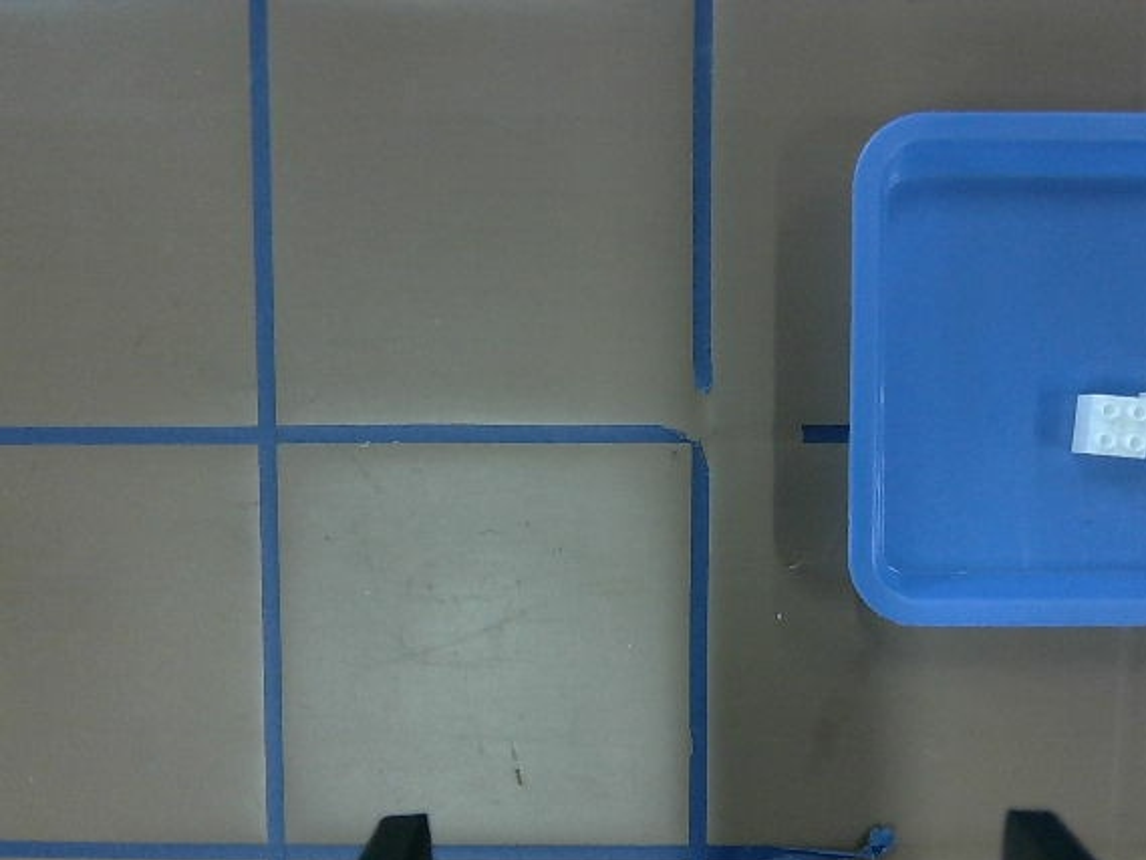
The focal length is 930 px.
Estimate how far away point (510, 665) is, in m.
0.523
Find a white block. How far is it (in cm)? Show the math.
Position in the image: (1112, 423)
Endpoints: (1109, 456), (1115, 396)
Size in pixels = sqrt((1115 - 1109)**2 + (456 - 396)**2) = 60 px
Actual size ~ 3.2 cm
Distance from the camera = focal length * actual size / size in pixels = 930 * 3.2 / 60 = 49.6 cm
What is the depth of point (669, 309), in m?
0.511
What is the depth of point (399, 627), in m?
0.522
